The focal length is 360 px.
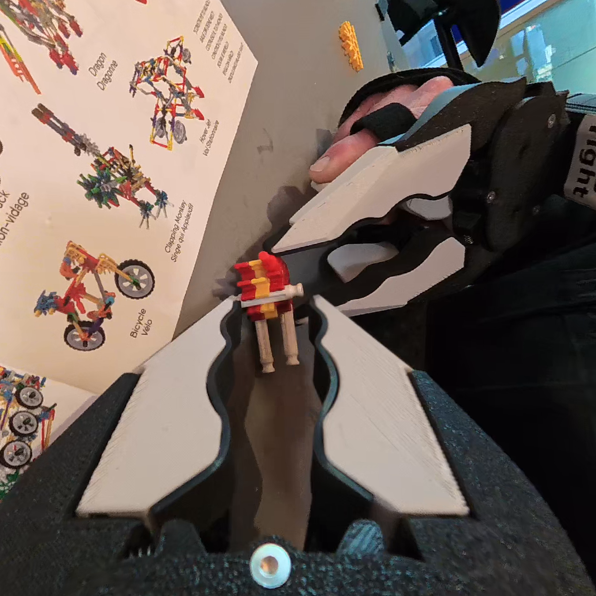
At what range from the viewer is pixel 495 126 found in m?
0.18

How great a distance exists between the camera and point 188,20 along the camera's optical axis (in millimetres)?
161

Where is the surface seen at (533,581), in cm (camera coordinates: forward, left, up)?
(5.0, -3.5, -4.3)

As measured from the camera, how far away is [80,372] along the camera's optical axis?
9.5 centimetres

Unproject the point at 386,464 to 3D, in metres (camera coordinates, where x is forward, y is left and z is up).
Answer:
(0.068, -0.017, -0.034)

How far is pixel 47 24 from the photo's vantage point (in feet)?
0.36

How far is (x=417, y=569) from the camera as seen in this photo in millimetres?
47

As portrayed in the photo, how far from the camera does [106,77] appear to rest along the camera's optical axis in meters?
0.12

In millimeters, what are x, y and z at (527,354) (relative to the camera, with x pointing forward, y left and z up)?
(257, -160, -44)

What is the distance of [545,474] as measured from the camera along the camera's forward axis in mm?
220

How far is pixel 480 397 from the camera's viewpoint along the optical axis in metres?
0.27

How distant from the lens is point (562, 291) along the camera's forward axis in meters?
0.26
